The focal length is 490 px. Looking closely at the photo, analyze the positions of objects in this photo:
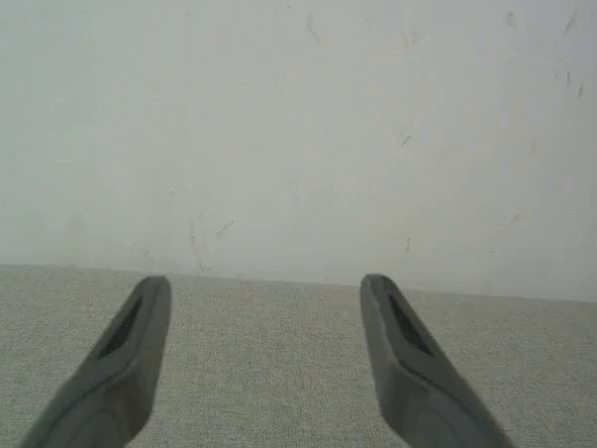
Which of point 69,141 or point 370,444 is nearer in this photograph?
point 370,444

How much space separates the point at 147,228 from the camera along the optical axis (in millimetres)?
605

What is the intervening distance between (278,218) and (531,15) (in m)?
0.350

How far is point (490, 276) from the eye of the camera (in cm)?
63.7

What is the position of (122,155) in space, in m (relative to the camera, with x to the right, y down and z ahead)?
(-0.207, -0.080, 0.569)

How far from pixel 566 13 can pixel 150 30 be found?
0.437m

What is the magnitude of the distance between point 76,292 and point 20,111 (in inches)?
10.07

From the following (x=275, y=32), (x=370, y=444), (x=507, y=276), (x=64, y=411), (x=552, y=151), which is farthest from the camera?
(x=507, y=276)

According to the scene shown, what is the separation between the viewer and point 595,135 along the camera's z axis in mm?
570

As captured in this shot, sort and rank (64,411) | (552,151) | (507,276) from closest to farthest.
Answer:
1. (64,411)
2. (552,151)
3. (507,276)

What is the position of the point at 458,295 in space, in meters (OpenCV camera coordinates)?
(0.159, 0.072, 0.484)

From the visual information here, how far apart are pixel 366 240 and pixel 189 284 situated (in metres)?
0.251

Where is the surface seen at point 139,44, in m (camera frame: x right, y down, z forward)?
(-0.170, -0.191, 0.523)

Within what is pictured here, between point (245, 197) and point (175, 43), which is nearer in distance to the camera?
point (175, 43)

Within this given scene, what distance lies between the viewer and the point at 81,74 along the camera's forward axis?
1.750 ft

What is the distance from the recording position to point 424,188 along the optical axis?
591 mm

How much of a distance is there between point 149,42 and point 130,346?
50.8cm

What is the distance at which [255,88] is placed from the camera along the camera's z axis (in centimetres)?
54.3

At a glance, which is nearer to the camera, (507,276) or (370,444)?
(370,444)

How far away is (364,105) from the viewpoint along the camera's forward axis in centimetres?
55.3

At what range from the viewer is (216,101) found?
0.548m

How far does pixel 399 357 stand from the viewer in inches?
3.26

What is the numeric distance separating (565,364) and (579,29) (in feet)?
1.188
